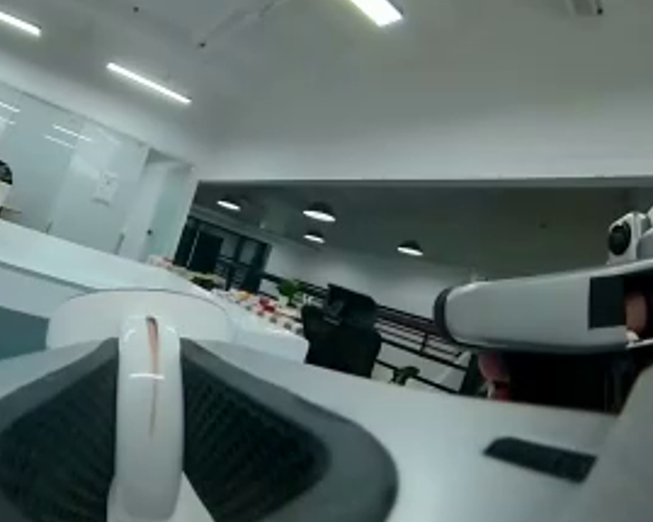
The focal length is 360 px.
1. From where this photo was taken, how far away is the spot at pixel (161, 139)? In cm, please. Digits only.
504.5
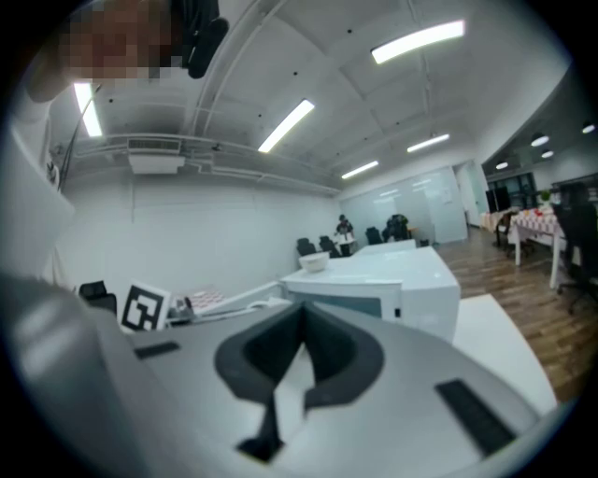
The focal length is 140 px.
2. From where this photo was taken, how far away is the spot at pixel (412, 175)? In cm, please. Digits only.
374.8
